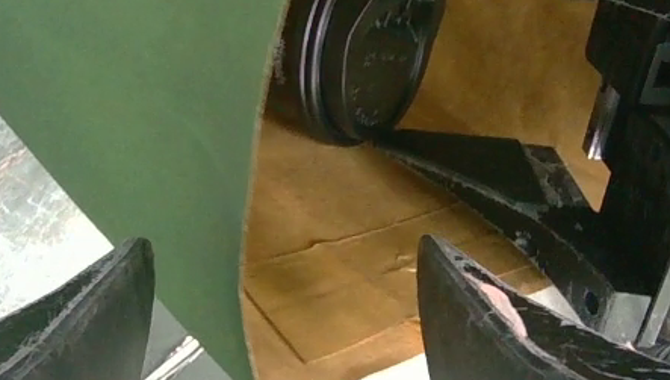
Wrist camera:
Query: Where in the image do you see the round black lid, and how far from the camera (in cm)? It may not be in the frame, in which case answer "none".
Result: (366,41), 24.6 centimeters
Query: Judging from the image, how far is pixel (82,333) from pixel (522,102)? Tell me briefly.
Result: As the crow flies, pixel (82,333) to pixel (522,102) is 24.1 centimeters.
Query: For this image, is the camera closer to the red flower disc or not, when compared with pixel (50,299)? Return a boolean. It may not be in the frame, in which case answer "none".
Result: none
